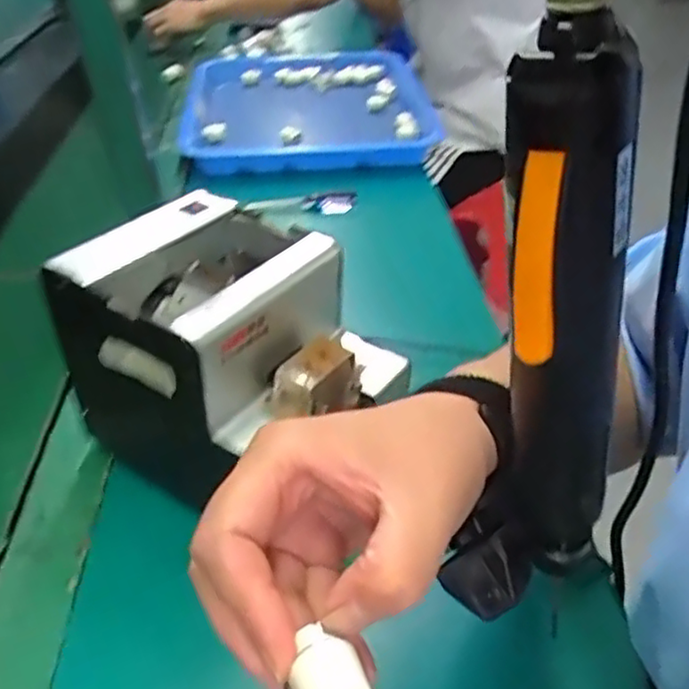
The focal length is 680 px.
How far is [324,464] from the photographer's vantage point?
0.225 m

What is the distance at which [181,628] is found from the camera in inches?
15.03

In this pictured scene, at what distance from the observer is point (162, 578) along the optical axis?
15.86 inches

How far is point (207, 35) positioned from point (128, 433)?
1.162 meters

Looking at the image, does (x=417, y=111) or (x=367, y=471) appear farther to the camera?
(x=417, y=111)

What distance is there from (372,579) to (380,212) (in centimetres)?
62.7

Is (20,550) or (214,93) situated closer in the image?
(20,550)

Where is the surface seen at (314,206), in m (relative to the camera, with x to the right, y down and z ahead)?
(-0.034, -0.155, 0.768)

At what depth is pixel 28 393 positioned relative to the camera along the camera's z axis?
597 millimetres

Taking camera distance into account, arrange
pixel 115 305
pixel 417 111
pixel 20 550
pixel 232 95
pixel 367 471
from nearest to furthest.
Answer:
pixel 367 471 < pixel 115 305 < pixel 20 550 < pixel 417 111 < pixel 232 95

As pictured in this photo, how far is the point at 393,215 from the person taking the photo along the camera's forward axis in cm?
79.0

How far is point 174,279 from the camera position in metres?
0.423

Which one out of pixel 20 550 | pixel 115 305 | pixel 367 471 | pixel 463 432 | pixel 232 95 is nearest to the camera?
pixel 367 471

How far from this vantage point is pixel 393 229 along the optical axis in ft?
2.585

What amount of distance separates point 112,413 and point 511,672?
0.938 ft

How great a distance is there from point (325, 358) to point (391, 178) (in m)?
0.460

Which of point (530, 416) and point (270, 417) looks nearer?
point (530, 416)

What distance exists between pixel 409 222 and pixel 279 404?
0.465 m

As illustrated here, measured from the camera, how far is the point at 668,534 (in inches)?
9.68

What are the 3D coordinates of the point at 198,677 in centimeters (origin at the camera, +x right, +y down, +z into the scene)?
(-7.7, 17.7, 36.2)

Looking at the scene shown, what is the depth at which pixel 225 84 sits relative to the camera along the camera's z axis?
43.34 inches

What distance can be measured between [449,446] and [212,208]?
0.855ft

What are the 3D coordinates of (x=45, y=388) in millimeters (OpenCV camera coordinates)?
(-269, 40, 613)
